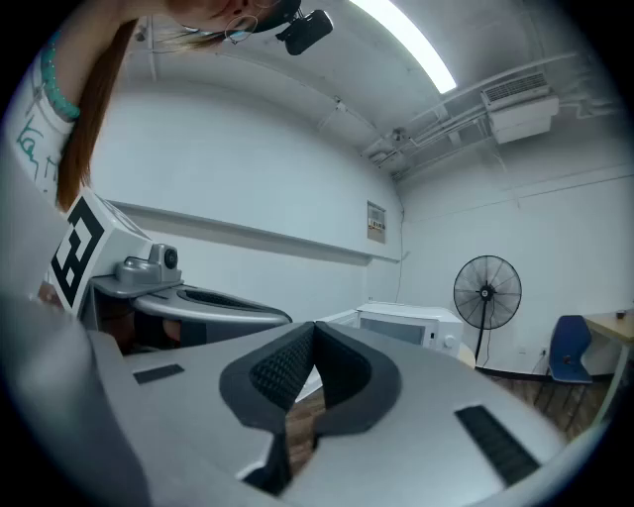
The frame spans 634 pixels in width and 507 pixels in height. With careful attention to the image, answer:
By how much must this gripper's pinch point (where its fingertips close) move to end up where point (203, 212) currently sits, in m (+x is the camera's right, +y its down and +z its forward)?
(-0.870, -0.343, 0.865)

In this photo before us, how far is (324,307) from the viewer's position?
62.64 inches

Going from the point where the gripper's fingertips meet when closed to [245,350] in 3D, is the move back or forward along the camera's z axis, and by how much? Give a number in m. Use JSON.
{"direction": "back", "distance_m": 0.040}

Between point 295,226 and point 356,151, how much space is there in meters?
1.572

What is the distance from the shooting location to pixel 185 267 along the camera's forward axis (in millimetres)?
983

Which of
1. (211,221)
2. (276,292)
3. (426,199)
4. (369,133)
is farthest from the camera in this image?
(426,199)

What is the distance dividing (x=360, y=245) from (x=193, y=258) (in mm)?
1703

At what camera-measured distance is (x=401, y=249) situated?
2.235 m

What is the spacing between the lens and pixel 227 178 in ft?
3.515

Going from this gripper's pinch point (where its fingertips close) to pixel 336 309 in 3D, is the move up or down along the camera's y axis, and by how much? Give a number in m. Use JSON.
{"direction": "down", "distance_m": 0.641}

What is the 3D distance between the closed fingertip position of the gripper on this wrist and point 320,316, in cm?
159.6

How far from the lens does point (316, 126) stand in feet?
5.278

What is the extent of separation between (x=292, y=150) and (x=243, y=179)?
0.648 metres

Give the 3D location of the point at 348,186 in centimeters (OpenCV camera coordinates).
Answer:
(38.0, -78.7, 175.5)

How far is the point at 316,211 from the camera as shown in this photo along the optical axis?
1489 millimetres

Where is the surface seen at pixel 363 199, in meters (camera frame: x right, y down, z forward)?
(0.601, -0.668, 1.875)

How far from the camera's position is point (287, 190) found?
1.346m

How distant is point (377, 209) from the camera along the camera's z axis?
207.1 centimetres

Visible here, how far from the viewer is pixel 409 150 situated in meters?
1.784

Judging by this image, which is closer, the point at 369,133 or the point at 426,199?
the point at 369,133

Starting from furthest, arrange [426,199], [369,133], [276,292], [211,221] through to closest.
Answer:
1. [426,199]
2. [369,133]
3. [276,292]
4. [211,221]

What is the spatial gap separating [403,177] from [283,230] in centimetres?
237.7

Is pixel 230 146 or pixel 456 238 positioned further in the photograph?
pixel 456 238

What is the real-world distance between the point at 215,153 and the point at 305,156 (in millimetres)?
905

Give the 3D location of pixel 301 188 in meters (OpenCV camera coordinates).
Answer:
(-0.158, -0.612, 1.423)

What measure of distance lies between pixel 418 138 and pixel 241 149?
7.195 feet
